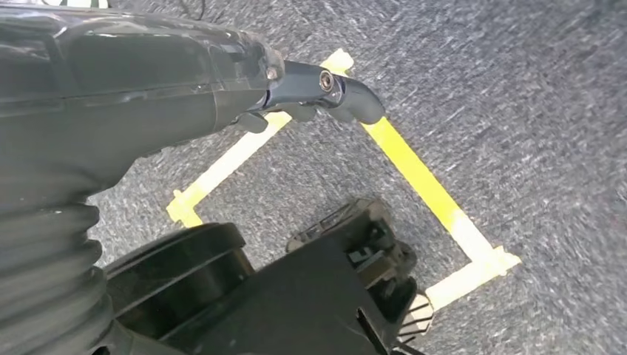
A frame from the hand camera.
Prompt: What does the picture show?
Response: Dark robotic or gripper parts are seen from above over a grey carpet marked with a yellow tape outline.

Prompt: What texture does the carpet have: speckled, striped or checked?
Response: Speckled

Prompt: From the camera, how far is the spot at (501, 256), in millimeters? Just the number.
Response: 450

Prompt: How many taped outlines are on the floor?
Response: There is one taped outline on the floor.

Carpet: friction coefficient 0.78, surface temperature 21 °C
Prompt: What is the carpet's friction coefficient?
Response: It is 0.78.

